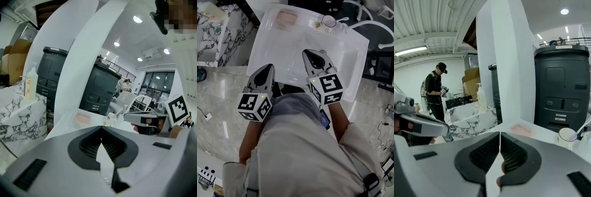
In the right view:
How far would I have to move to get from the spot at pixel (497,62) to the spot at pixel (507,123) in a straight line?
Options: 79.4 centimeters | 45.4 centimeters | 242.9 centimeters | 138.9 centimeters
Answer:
45.4 centimeters
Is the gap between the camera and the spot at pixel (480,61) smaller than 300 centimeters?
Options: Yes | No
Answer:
Yes
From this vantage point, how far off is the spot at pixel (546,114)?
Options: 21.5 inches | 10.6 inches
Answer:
21.5 inches
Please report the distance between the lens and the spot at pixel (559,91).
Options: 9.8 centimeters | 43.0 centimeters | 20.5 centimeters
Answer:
43.0 centimeters
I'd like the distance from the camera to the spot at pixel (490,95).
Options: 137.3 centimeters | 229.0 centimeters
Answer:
137.3 centimeters
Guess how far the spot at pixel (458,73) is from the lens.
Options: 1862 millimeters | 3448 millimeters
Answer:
3448 millimeters
